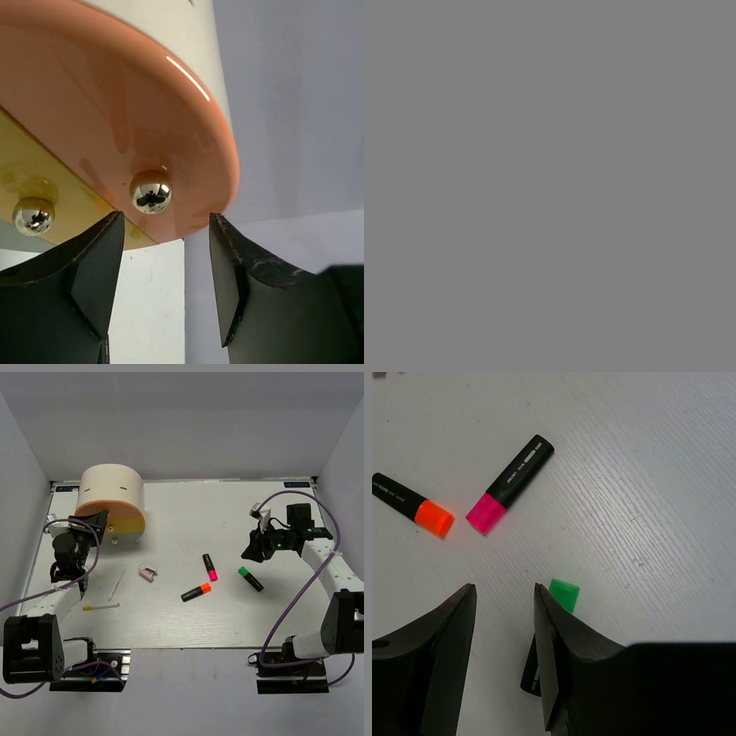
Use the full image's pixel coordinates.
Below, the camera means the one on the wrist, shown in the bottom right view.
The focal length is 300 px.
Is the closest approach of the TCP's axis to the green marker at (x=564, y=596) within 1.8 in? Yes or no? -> No.
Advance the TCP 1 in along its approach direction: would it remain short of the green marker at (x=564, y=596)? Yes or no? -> Yes.
